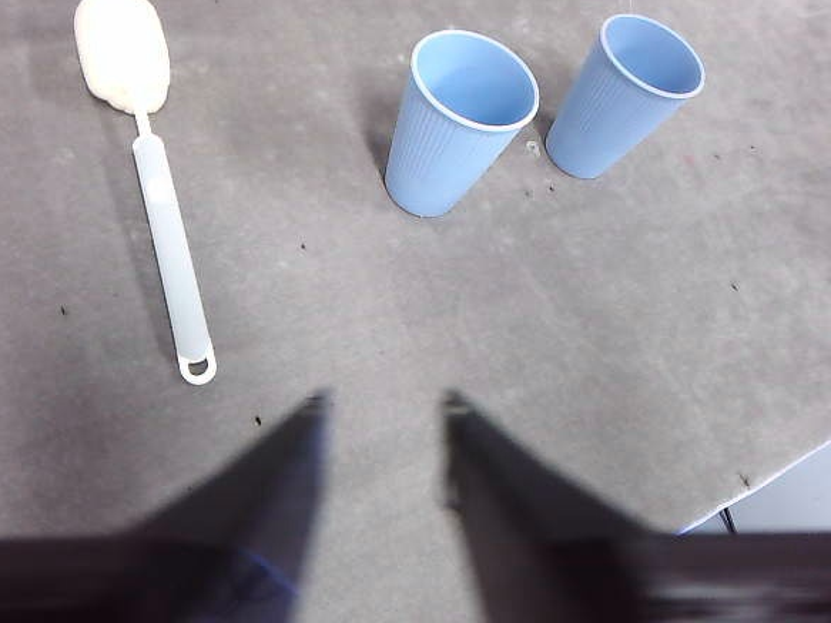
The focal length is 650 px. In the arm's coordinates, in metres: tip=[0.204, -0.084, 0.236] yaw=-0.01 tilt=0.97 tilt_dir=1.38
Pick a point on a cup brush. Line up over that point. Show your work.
Cup brush: at (153, 181)
Spot straight below the gripper: (267, 592)
Gap right in the picture ≈ -0.094 m
Gap up in the picture ≈ 0.219 m
Picture right, in the arm's axes = (cos(yaw), sin(yaw)) = (cos(-0.01), sin(-0.01)) = (1.000, -0.010)
Picture up, in the arm's axes = (-sin(yaw), cos(yaw)) = (0.010, 1.000)
Move = gap right · picture right + gap up · picture up = -0.094 · (1.000, -0.010) + 0.219 · (0.010, 1.000) = (-0.092, 0.220) m
Target = tip + move = (0.204, -0.084) + (-0.092, 0.220) = (0.112, 0.136) m
Distance to move = √((-0.092)² + 0.220²) = 0.238 m
Lined up already (within 0.02 m)? 0.238 ≥ 0.02, so no
